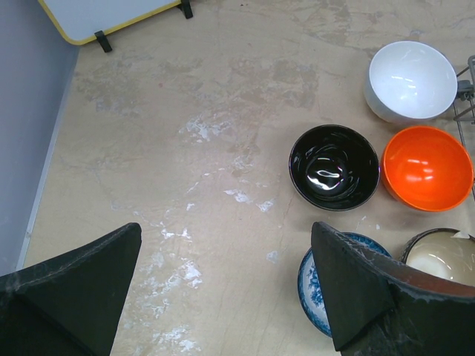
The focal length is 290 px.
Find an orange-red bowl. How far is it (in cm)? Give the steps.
Position in the image: (426, 166)
Opposite edges: (427, 126), (427, 211)
Span in the image = 211 - 126 = 85 px
True span: about 10.9 cm
Depth = focal length * true span / span in the image = 290 * 10.9 / 85 = 37.2 cm
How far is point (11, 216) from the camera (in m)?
0.409
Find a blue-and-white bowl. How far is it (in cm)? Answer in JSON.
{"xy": [310, 296], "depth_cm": 35.3}
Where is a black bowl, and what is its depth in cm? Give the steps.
Position in the image: (334, 166)
Opposite edges: (289, 167), (378, 167)
Span in the image = 378 - 289 = 89 px
True span: about 11.0 cm
Depth = focal length * true span / span in the image = 290 * 11.0 / 89 = 35.8 cm
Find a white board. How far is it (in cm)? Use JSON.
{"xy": [78, 18], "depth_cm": 42.7}
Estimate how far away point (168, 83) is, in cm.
45.4
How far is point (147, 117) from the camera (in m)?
0.440
